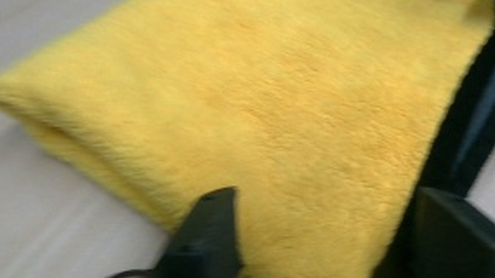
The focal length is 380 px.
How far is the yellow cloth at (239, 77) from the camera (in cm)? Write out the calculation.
Actual size: about 14.1 cm
Endpoints: (104, 14), (421, 163)
Size in pixels = sqrt((421 - 104)^2 + (163 - 14)^2) = 350 px
Distance = focal length * actual size / size in pixels = 380 * 14.1 / 350 = 15.3 cm
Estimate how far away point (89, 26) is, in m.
0.152
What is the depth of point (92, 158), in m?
0.133
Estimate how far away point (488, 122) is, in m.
0.162
